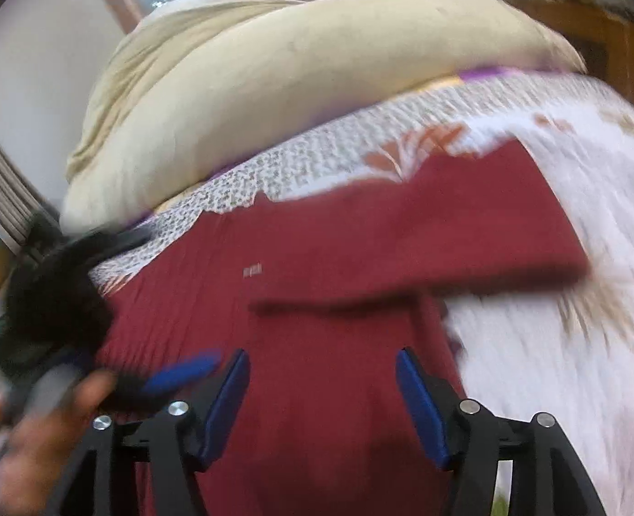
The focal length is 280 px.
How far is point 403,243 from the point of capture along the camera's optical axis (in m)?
0.200

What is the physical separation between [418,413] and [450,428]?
0.063ft

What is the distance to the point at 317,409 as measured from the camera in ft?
0.482

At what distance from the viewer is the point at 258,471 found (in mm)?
132

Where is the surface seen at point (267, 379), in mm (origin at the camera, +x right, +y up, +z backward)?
(-35, -84, -179)

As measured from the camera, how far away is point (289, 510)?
10.8cm

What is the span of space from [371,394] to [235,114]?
1.666 feet

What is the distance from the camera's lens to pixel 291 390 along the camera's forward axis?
0.539ft

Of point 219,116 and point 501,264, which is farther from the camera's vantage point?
point 219,116

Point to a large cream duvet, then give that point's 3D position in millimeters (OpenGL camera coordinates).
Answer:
[300,83], at (-32, 316, -433)

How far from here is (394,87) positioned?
17.67 inches

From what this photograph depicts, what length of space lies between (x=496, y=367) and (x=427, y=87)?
1.621 ft

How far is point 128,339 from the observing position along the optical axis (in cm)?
29.5

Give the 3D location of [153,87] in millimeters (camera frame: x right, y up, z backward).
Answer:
(-422, 452, -534)

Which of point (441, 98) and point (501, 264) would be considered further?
point (441, 98)

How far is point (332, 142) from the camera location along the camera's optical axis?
417mm

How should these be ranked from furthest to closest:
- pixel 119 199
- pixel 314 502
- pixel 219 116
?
pixel 119 199, pixel 219 116, pixel 314 502

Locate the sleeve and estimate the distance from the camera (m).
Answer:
(436,247), 0.180 m

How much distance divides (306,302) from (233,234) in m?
0.184
